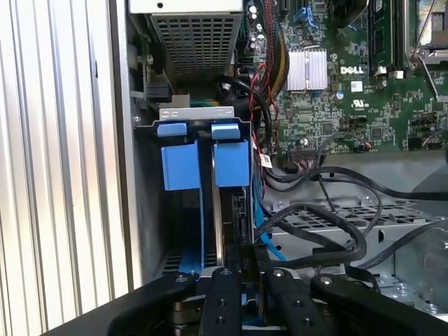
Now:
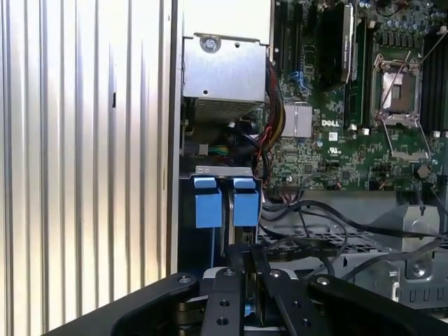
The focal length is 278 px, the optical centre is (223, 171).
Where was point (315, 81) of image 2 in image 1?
[328, 20]
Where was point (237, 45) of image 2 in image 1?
out of view
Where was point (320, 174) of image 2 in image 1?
[343, 134]
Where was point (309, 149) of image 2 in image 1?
[326, 104]
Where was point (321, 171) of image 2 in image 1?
[344, 130]
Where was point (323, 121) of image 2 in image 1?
[343, 68]
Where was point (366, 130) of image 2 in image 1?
[399, 73]
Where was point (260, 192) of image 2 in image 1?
[249, 140]
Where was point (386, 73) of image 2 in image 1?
[422, 1]
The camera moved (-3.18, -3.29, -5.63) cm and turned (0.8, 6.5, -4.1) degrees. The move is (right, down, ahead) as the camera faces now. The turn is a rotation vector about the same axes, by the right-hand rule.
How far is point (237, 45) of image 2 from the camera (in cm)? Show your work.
Match in image 1: out of view, so can't triangulate
Depth by eye ≈ 20.5 cm
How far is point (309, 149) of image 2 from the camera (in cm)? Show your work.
Match in image 1: (326, 104)
Lens distortion: small
Corrected for the turn = (326, 104) rotated by (-0.8, -6.5, 4.1) degrees = (295, 117)
Disparity in y = 117 − 149 = -32 px
Pixels from centre = 117 − 171 = -54 px
Depth = (focal length × move down − pixels from centre × move ahead) / disparity = (278 × (-3.29) − (-54) × (-5.63)) / (-32) = (-914.62 − 304.02) / (-32) = -1218.64 / (-32) = 38.1 cm
